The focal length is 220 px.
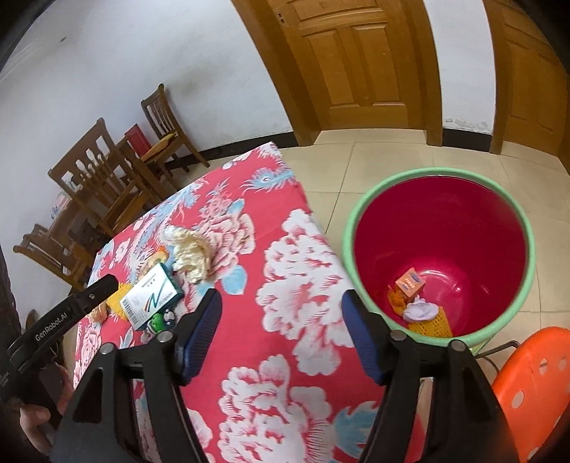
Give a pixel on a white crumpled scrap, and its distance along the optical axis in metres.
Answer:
(420, 309), 0.312 metres

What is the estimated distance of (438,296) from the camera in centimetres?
34.7

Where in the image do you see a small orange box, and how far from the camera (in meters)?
(410,283), 0.365 meters

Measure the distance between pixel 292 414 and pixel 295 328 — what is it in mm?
77

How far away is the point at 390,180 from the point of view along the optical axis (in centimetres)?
27.5

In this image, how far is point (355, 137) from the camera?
131.6 centimetres

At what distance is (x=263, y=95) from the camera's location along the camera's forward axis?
1.241 meters

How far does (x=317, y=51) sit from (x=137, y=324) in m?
1.552

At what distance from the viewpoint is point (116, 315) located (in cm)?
27.8

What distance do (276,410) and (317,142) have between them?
1543 mm

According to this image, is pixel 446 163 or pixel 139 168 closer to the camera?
pixel 446 163

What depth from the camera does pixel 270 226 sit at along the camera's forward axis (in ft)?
0.884

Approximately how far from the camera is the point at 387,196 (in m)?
0.283

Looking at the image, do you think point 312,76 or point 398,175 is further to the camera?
point 312,76

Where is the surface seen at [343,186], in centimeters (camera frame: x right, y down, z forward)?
(31.3, -25.8, 108.1)

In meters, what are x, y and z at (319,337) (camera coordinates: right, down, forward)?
(0.030, 0.084, 0.167)

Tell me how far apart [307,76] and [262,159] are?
1.240 metres

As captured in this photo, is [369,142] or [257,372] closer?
[257,372]

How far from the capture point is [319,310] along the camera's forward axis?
18.2cm
